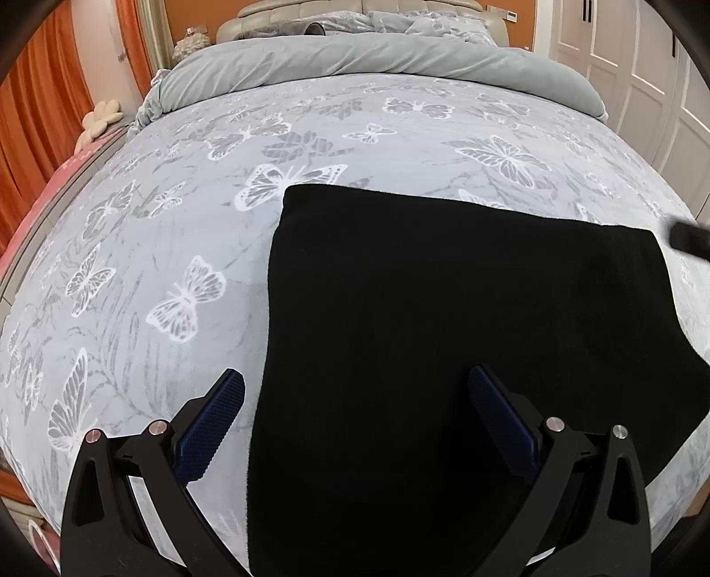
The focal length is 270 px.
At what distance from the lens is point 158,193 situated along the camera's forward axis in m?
0.30

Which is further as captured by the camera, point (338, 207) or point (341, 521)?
point (338, 207)

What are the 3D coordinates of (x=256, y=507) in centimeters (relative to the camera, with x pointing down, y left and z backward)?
(9.3, 4.1, -8.3)

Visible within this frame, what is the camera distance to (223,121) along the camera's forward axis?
0.46 metres

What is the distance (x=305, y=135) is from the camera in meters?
0.34

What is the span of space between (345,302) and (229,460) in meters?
0.11

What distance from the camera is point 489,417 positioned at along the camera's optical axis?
0.08m

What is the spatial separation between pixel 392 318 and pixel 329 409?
0.05 m

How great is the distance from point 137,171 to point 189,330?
452mm

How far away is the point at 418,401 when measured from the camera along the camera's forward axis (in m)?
0.10

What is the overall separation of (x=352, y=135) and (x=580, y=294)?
1.065ft

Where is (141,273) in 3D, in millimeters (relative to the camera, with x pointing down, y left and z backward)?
(-14, 207, -208)

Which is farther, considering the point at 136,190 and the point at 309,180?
the point at 136,190

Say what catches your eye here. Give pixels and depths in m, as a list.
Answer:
- bed (187, 231): 0.236 m
- pants (443, 333): 0.117 m

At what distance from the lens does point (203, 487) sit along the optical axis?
10.7 centimetres

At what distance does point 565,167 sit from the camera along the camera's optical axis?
0.925 feet

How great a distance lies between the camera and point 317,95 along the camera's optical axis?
1.596ft

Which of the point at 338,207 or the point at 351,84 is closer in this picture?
the point at 338,207
